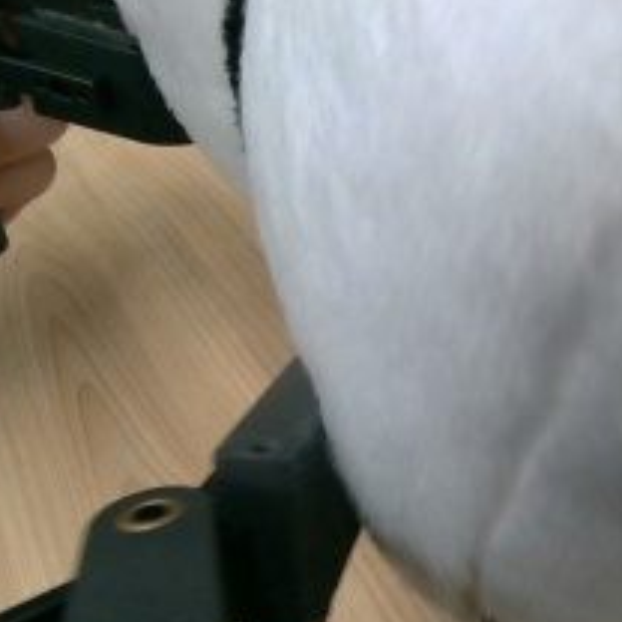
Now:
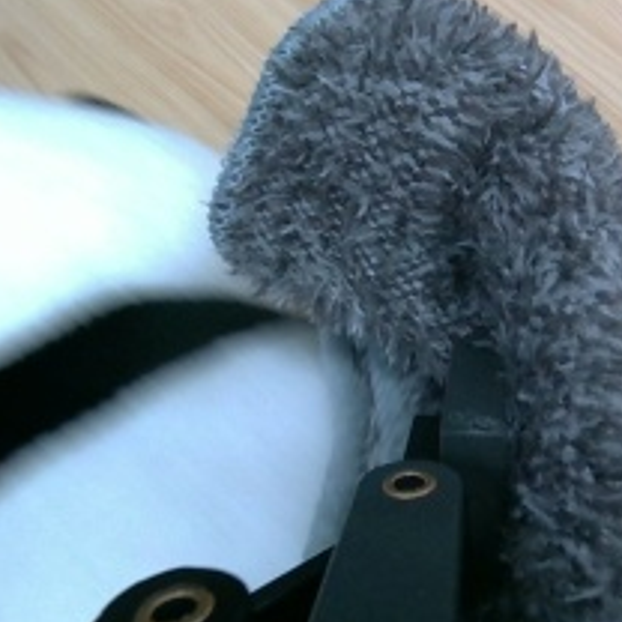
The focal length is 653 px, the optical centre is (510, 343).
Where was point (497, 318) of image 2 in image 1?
out of view
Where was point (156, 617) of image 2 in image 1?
on the gripper
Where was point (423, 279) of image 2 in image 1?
out of view
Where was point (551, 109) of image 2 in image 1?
out of view
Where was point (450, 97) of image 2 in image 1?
out of view
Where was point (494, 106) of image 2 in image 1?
out of view
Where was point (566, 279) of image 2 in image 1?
out of view
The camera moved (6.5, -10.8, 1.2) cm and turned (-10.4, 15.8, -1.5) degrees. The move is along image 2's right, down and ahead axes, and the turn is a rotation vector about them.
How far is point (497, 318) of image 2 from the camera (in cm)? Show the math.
Same point in image 1: out of view, so can't triangulate
Estimated depth ≈ 9.1 cm
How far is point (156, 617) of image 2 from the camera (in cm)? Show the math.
Same point in image 1: it moves with the camera, so can't triangulate
Estimated depth ≈ 5.7 cm
